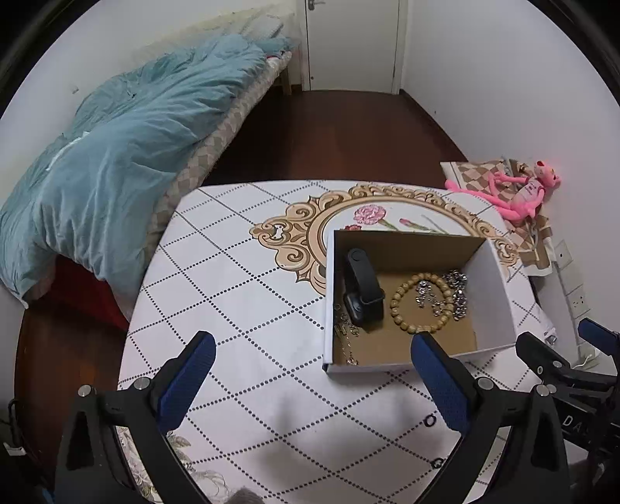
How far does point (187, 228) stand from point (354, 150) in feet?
3.655

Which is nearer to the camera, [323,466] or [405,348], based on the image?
[323,466]

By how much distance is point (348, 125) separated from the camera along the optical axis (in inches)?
53.80

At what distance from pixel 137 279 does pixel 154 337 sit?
0.324 feet

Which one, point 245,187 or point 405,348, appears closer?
point 405,348

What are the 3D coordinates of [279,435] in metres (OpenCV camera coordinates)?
(-0.030, 0.163, 0.182)

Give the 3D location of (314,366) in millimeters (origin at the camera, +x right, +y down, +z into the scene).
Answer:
(3, 101, 219)

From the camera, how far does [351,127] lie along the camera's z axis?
4.420ft

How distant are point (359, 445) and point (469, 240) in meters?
0.236

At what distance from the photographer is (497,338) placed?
17.8 centimetres

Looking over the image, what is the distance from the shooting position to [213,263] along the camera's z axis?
0.945ft

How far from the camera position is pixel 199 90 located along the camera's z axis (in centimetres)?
43.1

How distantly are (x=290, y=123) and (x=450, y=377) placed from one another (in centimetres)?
166.4

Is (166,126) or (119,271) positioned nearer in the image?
(119,271)

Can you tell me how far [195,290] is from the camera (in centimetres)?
26.8

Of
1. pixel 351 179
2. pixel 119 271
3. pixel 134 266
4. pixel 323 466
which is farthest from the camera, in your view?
pixel 351 179

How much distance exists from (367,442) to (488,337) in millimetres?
165

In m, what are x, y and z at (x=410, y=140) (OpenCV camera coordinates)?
(0.626, -0.773, 1.266)

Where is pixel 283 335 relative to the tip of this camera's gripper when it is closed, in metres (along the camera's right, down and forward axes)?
(-0.029, 0.039, 0.107)

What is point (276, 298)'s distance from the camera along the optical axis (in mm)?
261

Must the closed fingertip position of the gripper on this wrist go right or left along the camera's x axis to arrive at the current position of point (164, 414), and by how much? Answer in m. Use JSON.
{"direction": "left", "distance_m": 0.048}

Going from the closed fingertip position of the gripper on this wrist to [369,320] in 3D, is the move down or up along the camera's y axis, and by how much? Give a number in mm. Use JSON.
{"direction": "down", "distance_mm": 21}

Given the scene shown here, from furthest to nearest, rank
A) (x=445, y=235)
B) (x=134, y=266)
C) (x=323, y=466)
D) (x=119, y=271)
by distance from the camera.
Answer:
(x=134, y=266) > (x=119, y=271) > (x=445, y=235) > (x=323, y=466)

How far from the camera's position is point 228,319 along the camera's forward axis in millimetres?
248

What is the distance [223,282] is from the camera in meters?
0.273

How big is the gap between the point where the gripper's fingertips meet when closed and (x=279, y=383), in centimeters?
11.9

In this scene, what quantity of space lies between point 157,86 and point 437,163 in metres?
1.526
